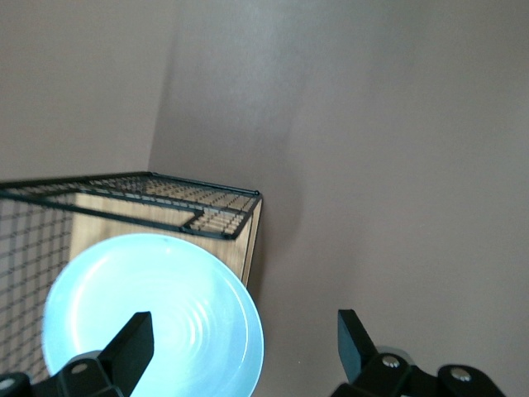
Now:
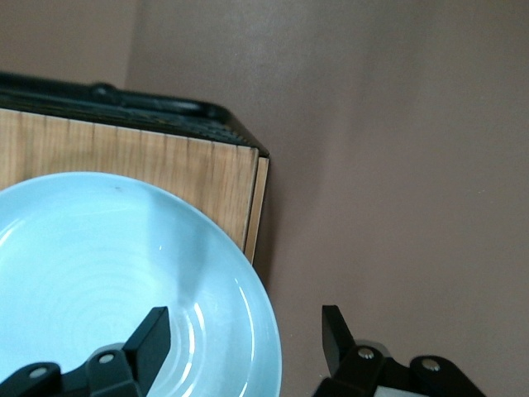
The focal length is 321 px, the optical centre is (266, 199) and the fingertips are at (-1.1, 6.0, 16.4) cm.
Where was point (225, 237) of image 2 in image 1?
[229, 272]
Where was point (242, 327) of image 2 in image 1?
[240, 326]
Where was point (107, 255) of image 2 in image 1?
[159, 281]
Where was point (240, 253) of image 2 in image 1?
[239, 281]
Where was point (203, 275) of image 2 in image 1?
[216, 292]
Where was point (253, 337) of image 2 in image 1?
[247, 332]
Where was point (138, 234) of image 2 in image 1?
[176, 267]
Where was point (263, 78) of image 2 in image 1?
[258, 138]
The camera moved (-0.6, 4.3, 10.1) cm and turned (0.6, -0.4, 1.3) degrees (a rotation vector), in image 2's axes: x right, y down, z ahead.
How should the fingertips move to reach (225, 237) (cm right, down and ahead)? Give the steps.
Same point in image 1: (229, 272)
Lens distortion: small
Corrected for the turn = (229, 272) rotated by (-0.6, 0.4, -1.3) degrees = (233, 276)
Shift in y = 276 - 237 = 39 px
Pixels from centre = 276 - 199 = 77 px
Depth = (focal length * move down - pixels from centre * move ahead) / shift = (321 * 4.3 - 77 * 10.1) / 39 = (1380.3 - 777.7) / 39 = 602.6 / 39 = 15.5 cm
Right of the camera = (x - centre x) * depth / focal length = (225 - 266) * 15.5 / 321 = -2.0 cm
Down from the camera = (y - centre y) * depth / focal length = (237 - 199) * 15.5 / 321 = 1.8 cm
From the fingertips = (right, down, depth) - fingertips = (-2.0, 1.8, 15.5) - (-1.1, 6.0, 16.4) = (-0.9, -4.2, -0.9) cm
If I closed now, would that point be between the fingertips? no
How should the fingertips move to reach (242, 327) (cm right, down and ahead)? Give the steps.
Same point in image 1: (240, 326)
Lens distortion: small
Corrected for the turn = (240, 326) rotated by (-0.6, 0.4, -1.3) degrees = (245, 330)
Shift in x = 245 - 242 = 3 px, too small to triangulate
Depth by eye: about 16.6 cm
Right of the camera = (x - centre x) * depth / focal length = (242 - 266) * 16.6 / 321 = -1.2 cm
Down from the camera = (y - centre y) * depth / focal length = (327 - 199) * 16.6 / 321 = 6.6 cm
From the fingertips = (right, down, depth) - fingertips = (-1.2, 6.6, 16.6) - (-1.1, 6.0, 16.4) = (-0.1, 0.6, 0.2) cm
If I closed now, would that point be between the fingertips? yes
